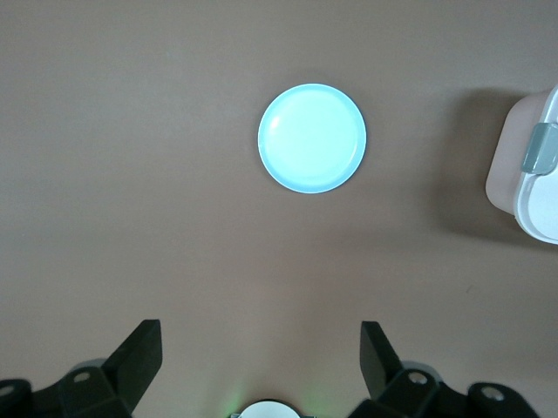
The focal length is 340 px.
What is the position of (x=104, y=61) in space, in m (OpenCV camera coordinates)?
(-0.316, -0.270, 0.596)

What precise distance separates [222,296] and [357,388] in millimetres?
342

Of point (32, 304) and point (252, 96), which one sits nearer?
point (252, 96)

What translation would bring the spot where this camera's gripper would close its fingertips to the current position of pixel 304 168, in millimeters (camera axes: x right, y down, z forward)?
(51, -141, 442)

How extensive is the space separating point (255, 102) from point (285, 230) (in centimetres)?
23.8

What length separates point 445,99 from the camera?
0.572 m

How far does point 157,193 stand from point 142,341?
54.8cm

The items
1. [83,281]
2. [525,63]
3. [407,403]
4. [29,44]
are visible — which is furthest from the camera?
[83,281]

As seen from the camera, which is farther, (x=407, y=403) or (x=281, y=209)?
(x=281, y=209)

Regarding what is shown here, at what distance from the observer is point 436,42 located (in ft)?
1.820

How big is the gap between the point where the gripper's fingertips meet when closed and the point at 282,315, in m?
0.531

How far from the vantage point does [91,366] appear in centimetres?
10.9

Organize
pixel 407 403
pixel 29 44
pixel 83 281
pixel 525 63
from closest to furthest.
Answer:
pixel 407 403 < pixel 525 63 < pixel 29 44 < pixel 83 281

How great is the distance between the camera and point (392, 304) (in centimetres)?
65.5

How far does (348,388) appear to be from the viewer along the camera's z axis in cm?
70.1

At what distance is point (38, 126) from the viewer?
0.628 meters

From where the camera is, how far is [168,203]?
64.3 cm

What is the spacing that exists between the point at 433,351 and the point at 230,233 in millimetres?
467

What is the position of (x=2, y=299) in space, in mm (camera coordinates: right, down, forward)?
(-592, 183, 710)

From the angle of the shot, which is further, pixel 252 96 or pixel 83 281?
pixel 83 281

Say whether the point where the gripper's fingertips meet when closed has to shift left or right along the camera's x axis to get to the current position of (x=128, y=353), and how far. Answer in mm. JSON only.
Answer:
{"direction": "left", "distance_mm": 45}

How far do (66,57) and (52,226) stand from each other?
12.72 inches

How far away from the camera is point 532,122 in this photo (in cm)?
47.4

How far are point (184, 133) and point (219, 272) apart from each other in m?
0.271

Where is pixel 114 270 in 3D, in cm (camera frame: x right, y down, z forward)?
(-33.8, 11.7, 67.9)

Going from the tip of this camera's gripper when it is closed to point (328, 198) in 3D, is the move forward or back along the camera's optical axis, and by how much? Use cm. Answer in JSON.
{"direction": "forward", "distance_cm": 45.6}

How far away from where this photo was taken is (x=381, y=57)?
565 mm
